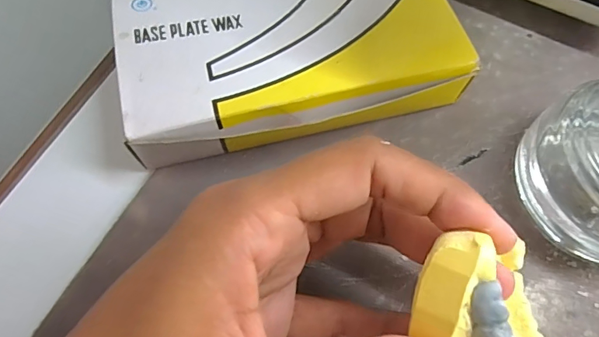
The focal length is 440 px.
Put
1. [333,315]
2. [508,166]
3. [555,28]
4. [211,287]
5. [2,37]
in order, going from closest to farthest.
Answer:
[211,287], [333,315], [508,166], [555,28], [2,37]

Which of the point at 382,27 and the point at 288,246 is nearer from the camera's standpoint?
the point at 288,246

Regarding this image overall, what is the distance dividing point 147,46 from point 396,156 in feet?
0.405

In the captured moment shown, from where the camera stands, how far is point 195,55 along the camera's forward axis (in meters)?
0.184

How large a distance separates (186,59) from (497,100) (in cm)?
15.4

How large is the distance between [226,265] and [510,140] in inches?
6.37

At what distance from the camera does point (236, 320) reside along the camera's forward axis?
0.112m

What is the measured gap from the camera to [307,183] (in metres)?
0.114

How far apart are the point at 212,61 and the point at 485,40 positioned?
0.149m

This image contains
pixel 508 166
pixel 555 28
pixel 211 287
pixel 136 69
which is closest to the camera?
pixel 211 287

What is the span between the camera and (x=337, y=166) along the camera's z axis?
114 millimetres

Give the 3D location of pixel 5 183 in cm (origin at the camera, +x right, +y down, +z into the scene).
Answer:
(-12.6, 0.6, 19.5)

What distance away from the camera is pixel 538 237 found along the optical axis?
19.3cm

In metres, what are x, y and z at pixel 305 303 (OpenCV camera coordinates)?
(0.002, 0.047, 0.158)

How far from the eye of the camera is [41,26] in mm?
417

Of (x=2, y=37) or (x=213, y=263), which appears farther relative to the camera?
(x=2, y=37)

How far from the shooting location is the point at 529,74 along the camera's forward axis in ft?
0.734

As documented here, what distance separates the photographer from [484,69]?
0.739 feet

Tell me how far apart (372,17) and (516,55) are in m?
0.091

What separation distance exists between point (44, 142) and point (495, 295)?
19.5 centimetres

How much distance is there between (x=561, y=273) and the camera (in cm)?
18.8

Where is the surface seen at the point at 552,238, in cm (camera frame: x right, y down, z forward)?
(11.2, 3.1, 19.2)

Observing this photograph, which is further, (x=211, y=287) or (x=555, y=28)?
(x=555, y=28)
